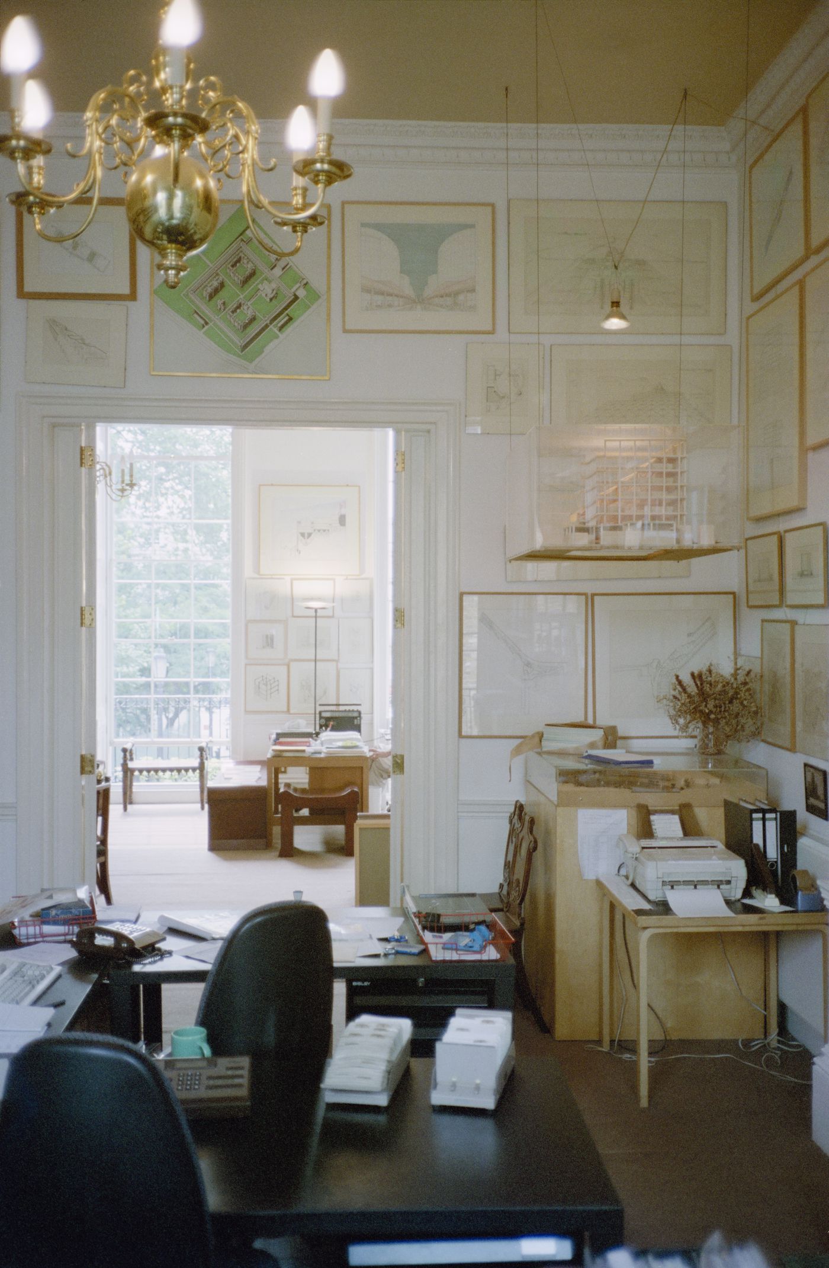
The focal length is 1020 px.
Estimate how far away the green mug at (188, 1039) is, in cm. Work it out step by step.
Opposite edges: (171, 1051), (211, 1051)
True size ≈ 9.1 cm
Size in pixels = 211 - 171 = 40 px
Depth = focal length × true size / size in pixels = 1020 × 9.1 / 40 = 232.1 cm
